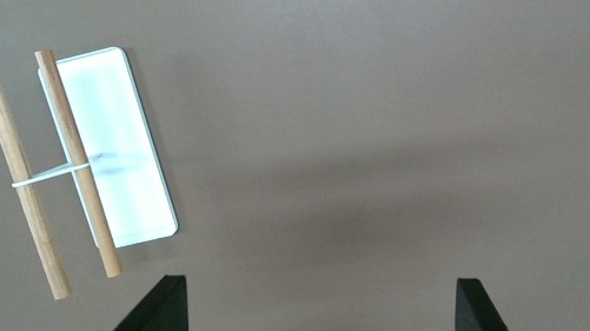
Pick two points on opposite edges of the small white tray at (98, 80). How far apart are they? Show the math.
Real span ~ 24.3 cm
Opposite edges: (89, 53), (147, 240)
Span in pixels = sqrt((147 - 89)**2 + (240 - 53)**2) = 196 px
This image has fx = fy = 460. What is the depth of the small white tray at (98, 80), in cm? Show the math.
Depth = focal length * real span / span in pixels = 460 * 24.3 / 196 = 57.0 cm
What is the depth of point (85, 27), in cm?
54.7
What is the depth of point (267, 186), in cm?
57.0
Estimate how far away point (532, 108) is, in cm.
55.3
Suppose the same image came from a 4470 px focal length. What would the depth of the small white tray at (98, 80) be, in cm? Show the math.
Depth = focal length * real span / span in pixels = 4470 * 24.3 / 196 = 554.2 cm
